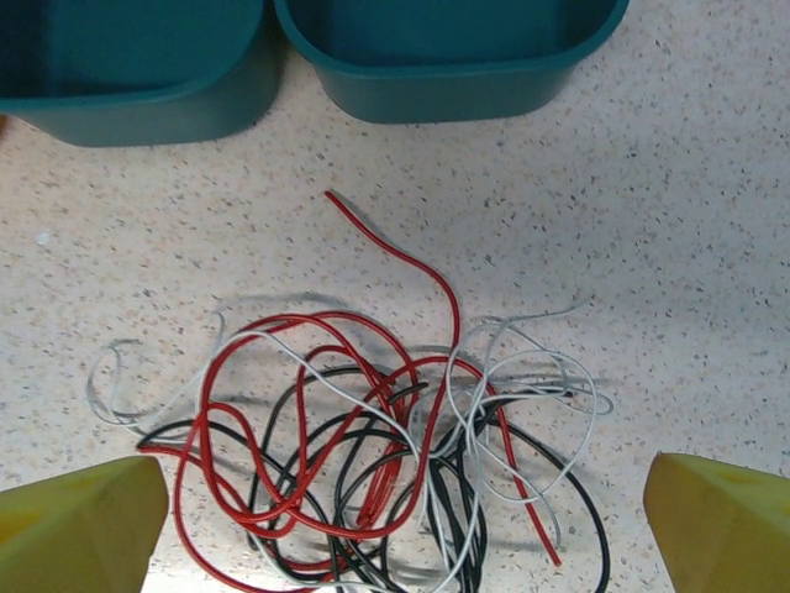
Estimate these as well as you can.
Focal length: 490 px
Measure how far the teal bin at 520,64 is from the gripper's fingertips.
About 18.9 centimeters from the teal bin at 520,64.

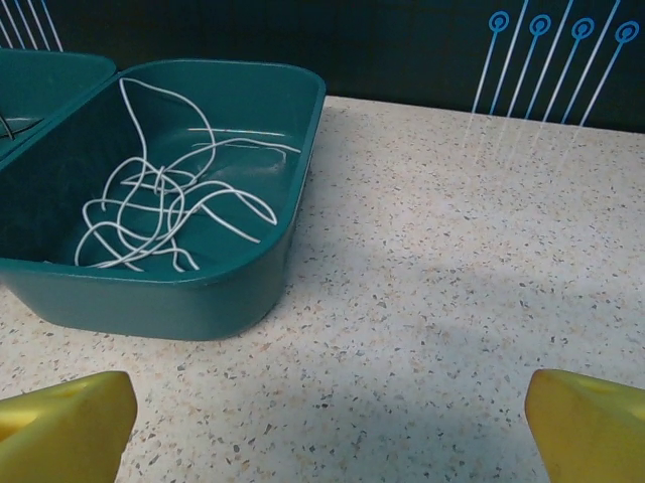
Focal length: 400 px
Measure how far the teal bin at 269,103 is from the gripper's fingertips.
About 29.8 centimeters from the teal bin at 269,103.

